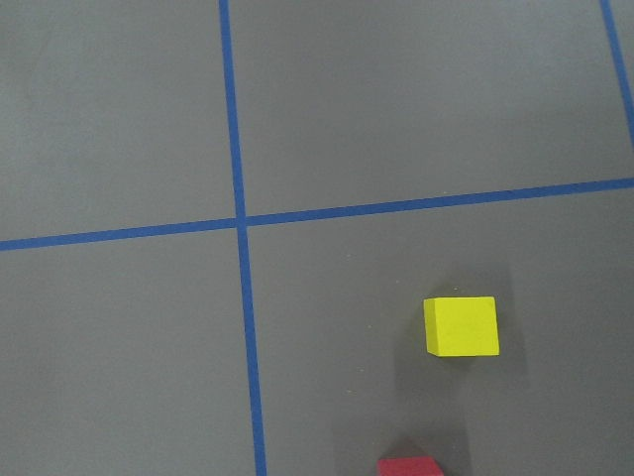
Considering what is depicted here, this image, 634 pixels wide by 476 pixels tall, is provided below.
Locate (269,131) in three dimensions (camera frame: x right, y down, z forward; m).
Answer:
(-0.046, -0.107, 0.453)

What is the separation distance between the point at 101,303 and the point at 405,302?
0.292m

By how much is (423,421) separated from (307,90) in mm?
330

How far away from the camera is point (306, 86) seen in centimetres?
45.6

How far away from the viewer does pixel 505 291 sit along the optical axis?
1.371 ft

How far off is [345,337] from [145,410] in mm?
200

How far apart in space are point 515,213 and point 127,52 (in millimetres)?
420

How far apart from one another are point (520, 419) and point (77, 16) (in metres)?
0.591

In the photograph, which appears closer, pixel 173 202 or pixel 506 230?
pixel 506 230

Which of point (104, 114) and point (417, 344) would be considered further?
point (104, 114)

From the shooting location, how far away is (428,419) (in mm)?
410

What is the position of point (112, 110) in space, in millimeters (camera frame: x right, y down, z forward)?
(-209, -132, 469)

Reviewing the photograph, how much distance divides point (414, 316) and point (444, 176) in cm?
13.5

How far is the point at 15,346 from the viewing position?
448 mm

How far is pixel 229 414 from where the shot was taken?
0.424 m

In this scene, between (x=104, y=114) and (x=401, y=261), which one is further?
(x=104, y=114)

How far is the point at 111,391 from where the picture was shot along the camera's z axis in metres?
0.435

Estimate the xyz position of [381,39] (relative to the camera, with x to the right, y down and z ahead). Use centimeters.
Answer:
(6.4, -19.9, 45.6)

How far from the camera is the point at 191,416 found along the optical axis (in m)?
0.427

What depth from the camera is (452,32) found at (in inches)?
17.76

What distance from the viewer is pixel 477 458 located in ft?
1.321
